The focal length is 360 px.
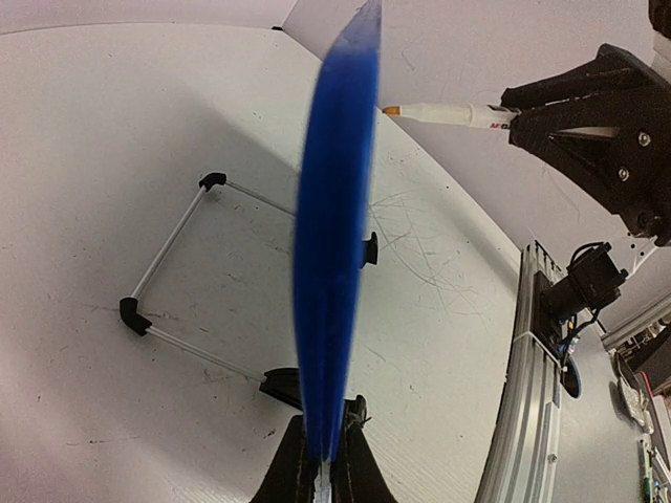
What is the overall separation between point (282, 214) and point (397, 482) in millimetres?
251

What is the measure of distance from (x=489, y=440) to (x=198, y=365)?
284 millimetres

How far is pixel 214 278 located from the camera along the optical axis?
9.85 inches

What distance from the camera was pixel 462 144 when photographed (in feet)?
2.17

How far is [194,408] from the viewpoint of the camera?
0.19 metres

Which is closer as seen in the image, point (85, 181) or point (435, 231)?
point (85, 181)

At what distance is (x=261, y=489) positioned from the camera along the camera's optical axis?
0.06m

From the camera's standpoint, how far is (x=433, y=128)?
676 mm

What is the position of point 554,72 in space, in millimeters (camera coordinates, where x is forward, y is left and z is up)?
(530, -433, 328)

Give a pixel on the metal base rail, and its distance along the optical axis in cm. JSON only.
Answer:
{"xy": [524, 398], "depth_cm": 34.5}

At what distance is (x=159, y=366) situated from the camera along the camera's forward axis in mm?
190

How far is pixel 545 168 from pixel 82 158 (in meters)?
0.73

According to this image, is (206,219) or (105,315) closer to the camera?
(105,315)

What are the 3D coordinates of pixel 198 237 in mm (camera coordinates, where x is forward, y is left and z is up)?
(264, 99, 6)

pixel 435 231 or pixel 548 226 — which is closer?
pixel 435 231

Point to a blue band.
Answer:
(336,241)

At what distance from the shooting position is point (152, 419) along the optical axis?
0.17 metres

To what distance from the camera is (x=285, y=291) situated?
0.28 metres
